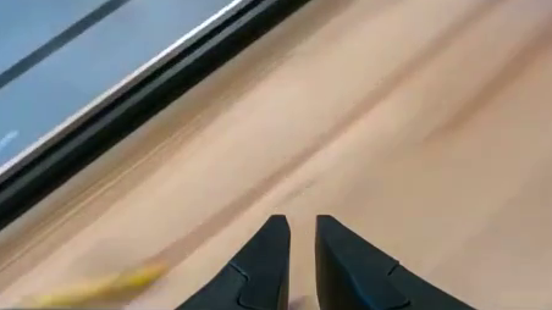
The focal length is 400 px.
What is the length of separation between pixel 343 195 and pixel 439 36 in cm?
12.9

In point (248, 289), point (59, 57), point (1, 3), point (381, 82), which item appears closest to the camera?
point (248, 289)

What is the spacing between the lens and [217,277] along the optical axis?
2.66 inches

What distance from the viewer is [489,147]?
22.6 cm

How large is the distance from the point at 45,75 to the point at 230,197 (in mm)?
1593

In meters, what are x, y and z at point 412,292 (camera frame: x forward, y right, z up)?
(0.064, 0.022, -0.022)

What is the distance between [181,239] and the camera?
226mm

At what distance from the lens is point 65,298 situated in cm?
22.0

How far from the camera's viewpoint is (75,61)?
60.27 inches

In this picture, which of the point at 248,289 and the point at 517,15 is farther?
the point at 517,15

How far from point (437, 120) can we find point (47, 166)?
244 millimetres

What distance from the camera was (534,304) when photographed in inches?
7.36

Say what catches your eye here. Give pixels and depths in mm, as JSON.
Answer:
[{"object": "blurred yellow crayon", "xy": [101, 289], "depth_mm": 219}]

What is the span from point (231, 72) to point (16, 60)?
169.1 centimetres

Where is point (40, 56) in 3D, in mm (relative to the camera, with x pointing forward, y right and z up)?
(1571, -946, 395)

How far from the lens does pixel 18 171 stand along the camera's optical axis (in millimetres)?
247

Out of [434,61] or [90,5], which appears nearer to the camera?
[434,61]

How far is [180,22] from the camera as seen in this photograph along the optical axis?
60.64 inches
